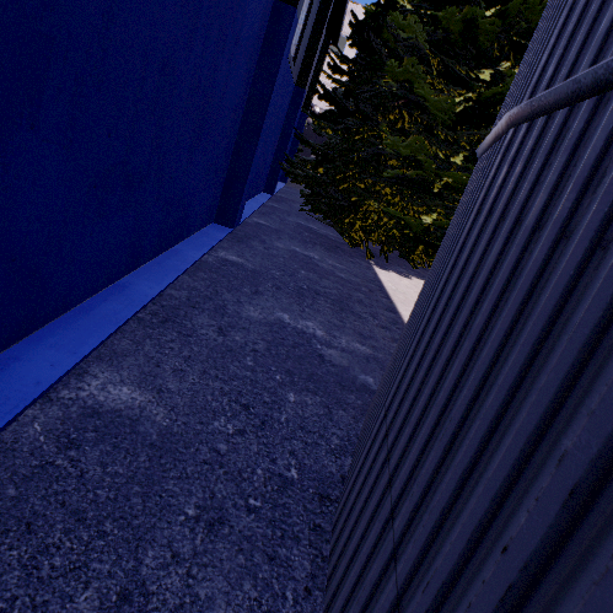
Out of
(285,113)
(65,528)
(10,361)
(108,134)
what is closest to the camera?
(65,528)

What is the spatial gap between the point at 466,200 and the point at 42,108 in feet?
9.90

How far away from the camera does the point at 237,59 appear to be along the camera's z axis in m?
6.86

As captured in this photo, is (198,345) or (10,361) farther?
(198,345)

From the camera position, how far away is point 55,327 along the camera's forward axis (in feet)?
12.4

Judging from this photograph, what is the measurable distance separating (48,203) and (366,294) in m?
6.34

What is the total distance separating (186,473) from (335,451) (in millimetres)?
1293

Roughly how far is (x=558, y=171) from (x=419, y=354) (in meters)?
1.17

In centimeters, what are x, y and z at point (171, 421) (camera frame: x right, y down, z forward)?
(-105, 89, 323)

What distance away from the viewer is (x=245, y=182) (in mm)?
9340

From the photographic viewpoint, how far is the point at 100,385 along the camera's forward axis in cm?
335

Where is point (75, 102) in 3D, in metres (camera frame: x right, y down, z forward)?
(-1.75, -1.56, 2.99)

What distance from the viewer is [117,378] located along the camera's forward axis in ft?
11.4

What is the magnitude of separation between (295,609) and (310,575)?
22 centimetres

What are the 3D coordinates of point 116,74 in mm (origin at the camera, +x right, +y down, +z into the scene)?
(-1642, -2021, 3369)

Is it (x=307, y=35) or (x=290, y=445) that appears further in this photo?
(x=307, y=35)

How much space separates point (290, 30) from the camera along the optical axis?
8.20m

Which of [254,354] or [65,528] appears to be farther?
[254,354]

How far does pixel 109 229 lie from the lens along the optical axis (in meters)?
4.32

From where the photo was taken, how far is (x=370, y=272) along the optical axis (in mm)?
10675

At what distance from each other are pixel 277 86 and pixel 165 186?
200 inches

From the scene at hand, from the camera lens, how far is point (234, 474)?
116 inches

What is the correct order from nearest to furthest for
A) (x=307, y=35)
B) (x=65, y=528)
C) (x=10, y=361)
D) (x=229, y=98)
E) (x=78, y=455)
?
1. (x=65, y=528)
2. (x=78, y=455)
3. (x=10, y=361)
4. (x=229, y=98)
5. (x=307, y=35)
